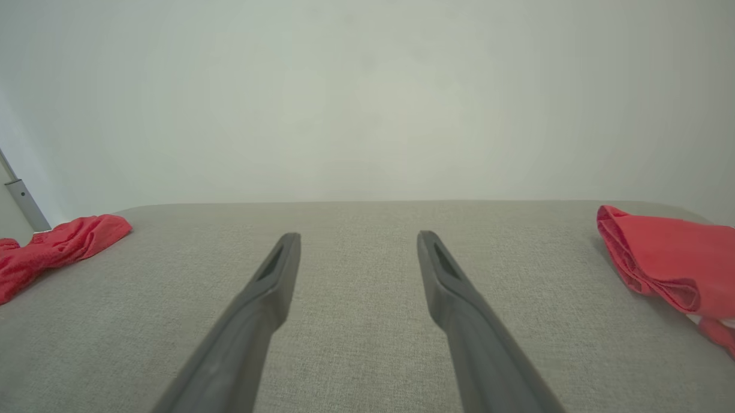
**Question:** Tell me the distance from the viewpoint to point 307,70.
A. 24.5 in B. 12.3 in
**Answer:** A. 24.5 in

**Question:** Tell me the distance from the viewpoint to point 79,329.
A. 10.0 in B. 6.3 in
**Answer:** A. 10.0 in

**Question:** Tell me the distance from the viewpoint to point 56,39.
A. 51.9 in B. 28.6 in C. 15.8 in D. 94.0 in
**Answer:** B. 28.6 in

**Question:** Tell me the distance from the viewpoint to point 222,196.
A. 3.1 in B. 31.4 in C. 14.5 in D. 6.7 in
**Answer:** B. 31.4 in

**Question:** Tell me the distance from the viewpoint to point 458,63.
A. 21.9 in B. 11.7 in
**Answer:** A. 21.9 in

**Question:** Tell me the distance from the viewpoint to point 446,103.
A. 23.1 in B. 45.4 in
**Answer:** A. 23.1 in

